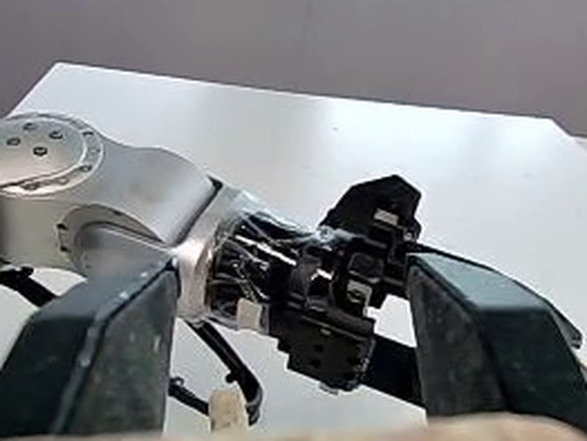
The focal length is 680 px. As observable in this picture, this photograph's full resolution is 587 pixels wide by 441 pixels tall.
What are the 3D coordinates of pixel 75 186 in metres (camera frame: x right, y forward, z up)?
(-0.085, 0.265, 0.013)

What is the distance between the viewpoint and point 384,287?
264 millimetres

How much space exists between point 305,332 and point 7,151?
13.8 centimetres

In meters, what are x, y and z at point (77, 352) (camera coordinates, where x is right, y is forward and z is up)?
(-0.024, 0.073, -0.014)

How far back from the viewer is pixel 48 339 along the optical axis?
7.5cm

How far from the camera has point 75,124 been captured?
0.287 metres

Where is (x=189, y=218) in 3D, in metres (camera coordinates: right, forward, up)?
(-0.042, 0.273, 0.001)

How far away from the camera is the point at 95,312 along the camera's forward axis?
0.262 feet

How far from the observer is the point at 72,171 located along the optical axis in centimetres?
26.9

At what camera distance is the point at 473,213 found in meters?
0.625

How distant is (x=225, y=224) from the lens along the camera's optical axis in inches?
10.84

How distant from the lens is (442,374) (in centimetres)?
8.8

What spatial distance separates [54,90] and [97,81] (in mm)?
63

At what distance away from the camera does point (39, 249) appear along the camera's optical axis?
0.903 feet
